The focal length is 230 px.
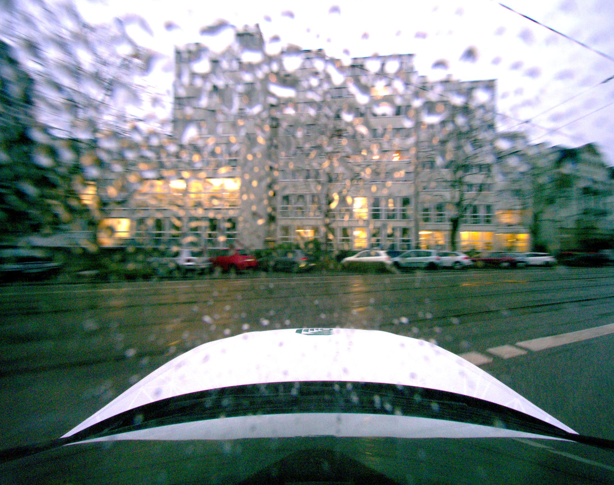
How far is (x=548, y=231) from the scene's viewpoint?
37.9 m

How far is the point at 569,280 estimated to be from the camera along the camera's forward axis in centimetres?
1137

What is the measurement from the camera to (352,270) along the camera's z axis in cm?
1488

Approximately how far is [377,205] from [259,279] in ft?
84.6

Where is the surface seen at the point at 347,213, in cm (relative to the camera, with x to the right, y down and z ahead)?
(524, -399, 3329)

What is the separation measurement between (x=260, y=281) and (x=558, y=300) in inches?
394

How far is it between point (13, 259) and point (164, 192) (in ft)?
45.0

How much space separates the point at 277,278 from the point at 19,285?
31.0ft

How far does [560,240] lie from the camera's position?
1464 inches

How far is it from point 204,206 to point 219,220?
3.82 m

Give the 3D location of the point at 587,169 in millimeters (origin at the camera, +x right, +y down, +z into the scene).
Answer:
(47441, -12189, 39487)

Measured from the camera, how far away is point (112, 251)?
20480 millimetres

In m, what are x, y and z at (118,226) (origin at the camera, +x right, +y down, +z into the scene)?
(-20.92, -1.57, 24.90)

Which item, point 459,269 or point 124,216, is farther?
point 124,216

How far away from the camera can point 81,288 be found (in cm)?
783

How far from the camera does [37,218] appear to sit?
1583cm

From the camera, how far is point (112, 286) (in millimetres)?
8532

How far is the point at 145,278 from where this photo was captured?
34.1 ft

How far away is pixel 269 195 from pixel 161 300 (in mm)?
27141

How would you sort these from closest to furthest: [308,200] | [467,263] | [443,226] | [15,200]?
[15,200], [467,263], [308,200], [443,226]

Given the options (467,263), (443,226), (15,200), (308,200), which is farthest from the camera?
(443,226)

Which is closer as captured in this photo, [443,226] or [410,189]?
[410,189]

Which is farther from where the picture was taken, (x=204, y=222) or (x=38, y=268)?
(x=204, y=222)
